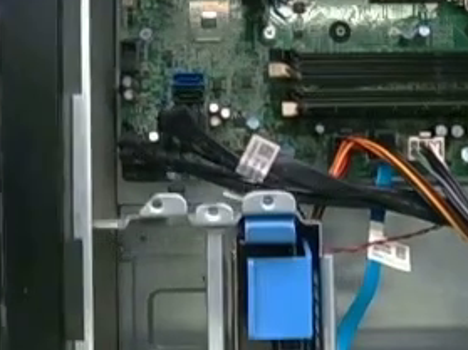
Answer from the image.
Prompt: What is the longest dimension of the blue bracket near (277,278)?
a: 0.04m b: 0.06m
Response: a

Prompt: the blue bracket near (277,278), width
Response: 0.02m

Prompt: From this vantage point, how far off is the blue bracket near (277,278)?
a: 0.40m b: 0.73m c: 1.35m d: 0.22m
Response: d

